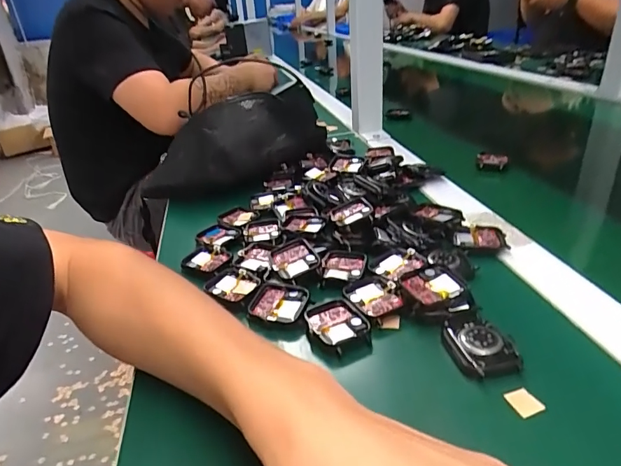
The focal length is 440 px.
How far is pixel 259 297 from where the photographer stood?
34.1 cm

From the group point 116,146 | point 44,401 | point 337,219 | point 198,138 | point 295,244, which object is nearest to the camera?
point 295,244

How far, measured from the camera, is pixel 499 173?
556mm

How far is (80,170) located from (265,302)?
99.5 cm

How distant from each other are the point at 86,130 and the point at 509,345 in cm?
105.2

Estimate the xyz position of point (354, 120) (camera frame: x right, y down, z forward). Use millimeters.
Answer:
(79, -208, 814)

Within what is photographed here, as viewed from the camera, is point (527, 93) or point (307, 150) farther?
point (527, 93)

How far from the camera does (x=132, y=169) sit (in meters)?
1.011

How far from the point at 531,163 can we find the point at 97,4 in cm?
114.2

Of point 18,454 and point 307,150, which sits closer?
point 307,150

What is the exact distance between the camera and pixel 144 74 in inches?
30.99

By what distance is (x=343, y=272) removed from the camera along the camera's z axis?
369 mm

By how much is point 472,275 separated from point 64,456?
1.161m

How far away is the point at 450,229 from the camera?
0.404m

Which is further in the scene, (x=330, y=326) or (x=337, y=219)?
(x=337, y=219)

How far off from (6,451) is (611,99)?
5.053ft

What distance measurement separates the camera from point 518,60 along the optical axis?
3.741 feet

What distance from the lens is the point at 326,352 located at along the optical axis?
29.2 cm

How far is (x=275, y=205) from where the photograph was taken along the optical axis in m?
0.467

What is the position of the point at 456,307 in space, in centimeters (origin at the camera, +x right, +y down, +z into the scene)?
(10.0, 5.1, 31.1)

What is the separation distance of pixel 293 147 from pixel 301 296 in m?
0.268

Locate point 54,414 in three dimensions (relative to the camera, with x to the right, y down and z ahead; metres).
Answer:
(-0.721, 0.510, 1.170)

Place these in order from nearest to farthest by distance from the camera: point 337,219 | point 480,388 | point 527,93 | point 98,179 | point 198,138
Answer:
point 480,388, point 337,219, point 198,138, point 98,179, point 527,93
